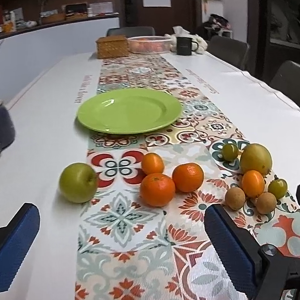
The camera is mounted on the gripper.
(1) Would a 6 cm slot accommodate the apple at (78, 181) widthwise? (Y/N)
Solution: Y
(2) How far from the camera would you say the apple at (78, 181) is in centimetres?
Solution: 24.1
